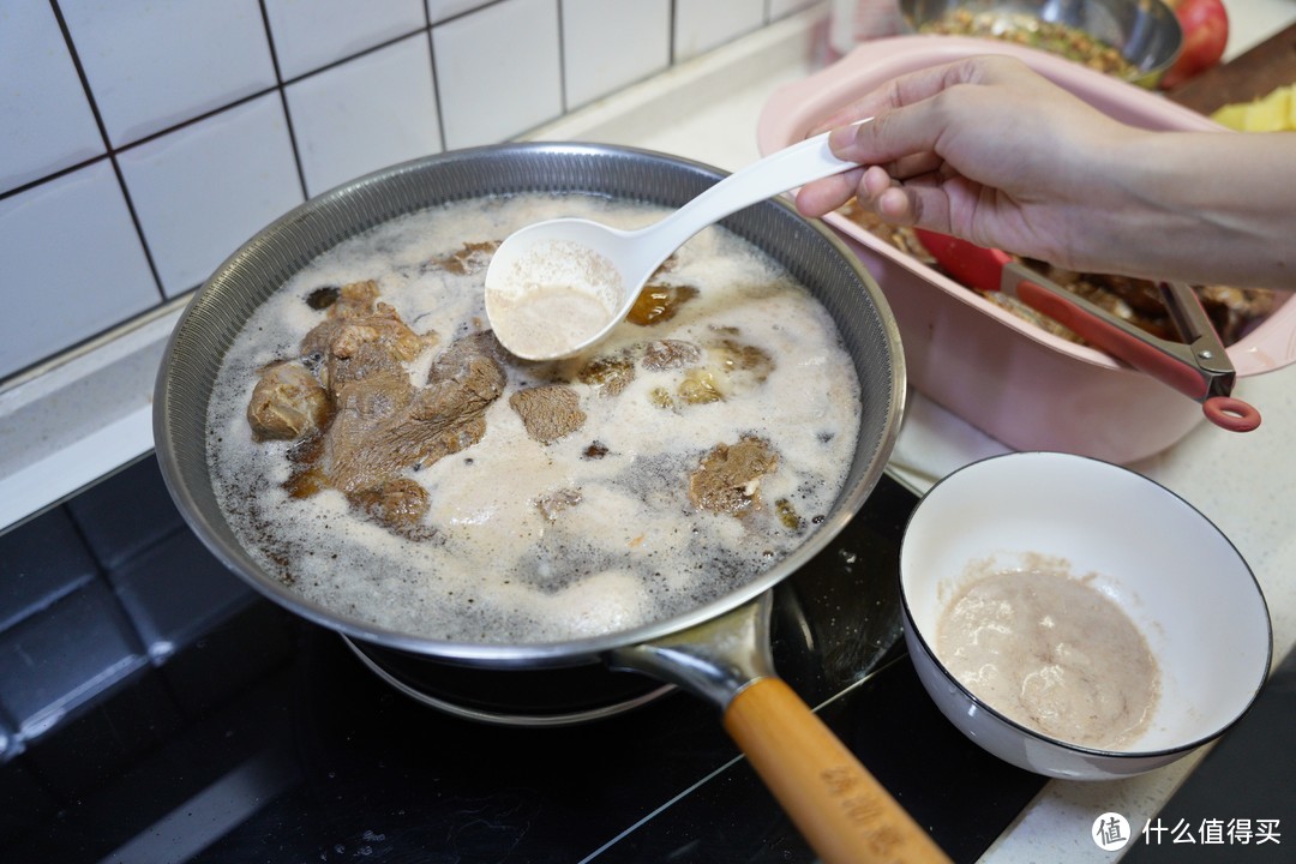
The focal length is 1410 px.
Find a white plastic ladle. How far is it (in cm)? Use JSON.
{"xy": [618, 263], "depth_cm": 66.3}
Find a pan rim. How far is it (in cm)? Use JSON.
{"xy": [521, 649], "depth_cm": 49.8}
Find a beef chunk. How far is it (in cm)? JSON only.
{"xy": [377, 408], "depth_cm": 61.9}
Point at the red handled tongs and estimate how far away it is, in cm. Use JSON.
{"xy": [1110, 331], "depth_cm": 64.1}
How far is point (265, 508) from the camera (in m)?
0.594
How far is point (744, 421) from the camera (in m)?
0.632
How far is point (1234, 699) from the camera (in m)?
0.576
